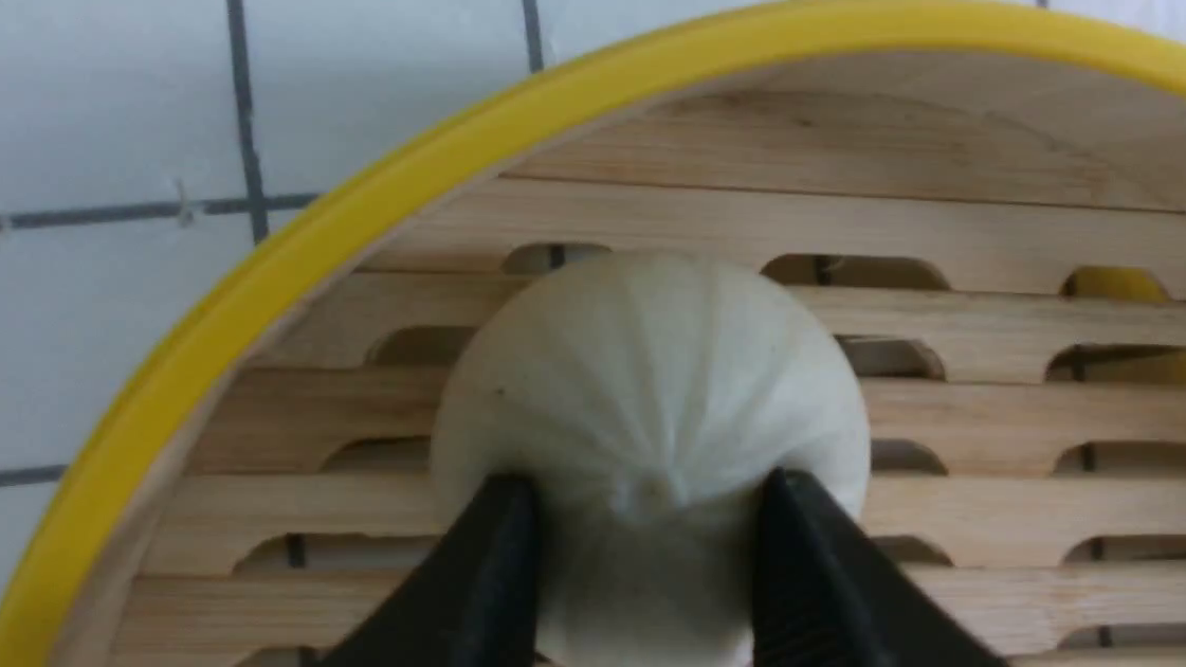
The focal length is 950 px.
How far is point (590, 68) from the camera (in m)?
0.115
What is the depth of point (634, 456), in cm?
10.7
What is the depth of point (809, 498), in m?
0.106
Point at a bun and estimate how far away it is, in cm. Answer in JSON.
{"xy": [652, 371], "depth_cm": 11.1}
